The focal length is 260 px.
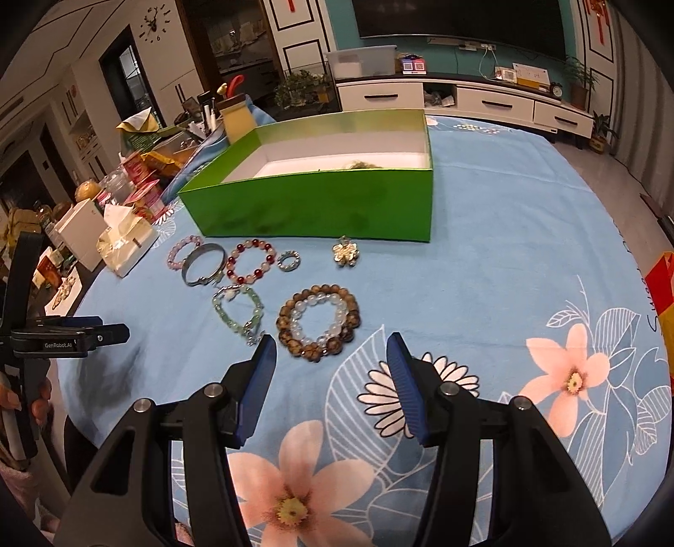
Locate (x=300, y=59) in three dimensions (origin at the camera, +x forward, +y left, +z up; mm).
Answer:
(1577, 273, 1750)

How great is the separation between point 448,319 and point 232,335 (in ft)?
0.556

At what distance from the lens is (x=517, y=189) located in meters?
0.256

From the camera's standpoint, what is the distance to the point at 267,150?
405 mm

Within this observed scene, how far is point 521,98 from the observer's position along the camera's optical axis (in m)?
1.108

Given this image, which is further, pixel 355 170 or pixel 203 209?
pixel 203 209

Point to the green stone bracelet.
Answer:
(238, 310)

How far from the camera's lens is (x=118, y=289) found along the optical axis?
0.930 ft

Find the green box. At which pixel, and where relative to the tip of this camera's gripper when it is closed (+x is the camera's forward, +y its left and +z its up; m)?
[320, 198], offset (0.089, 0.012, 0.101)

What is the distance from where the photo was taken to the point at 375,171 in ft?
0.605

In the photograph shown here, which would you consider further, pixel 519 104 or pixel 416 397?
pixel 519 104

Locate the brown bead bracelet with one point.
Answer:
[318,322]

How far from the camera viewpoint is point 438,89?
138.9 centimetres

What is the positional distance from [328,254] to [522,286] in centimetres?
17.6

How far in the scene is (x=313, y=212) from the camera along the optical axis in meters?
0.232

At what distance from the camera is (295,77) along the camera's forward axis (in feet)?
5.159

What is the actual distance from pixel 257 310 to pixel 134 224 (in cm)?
27.6

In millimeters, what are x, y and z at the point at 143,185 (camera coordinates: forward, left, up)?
(439, 425, 197)

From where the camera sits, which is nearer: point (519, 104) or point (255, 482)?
point (255, 482)

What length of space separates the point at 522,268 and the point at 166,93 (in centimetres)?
337.5
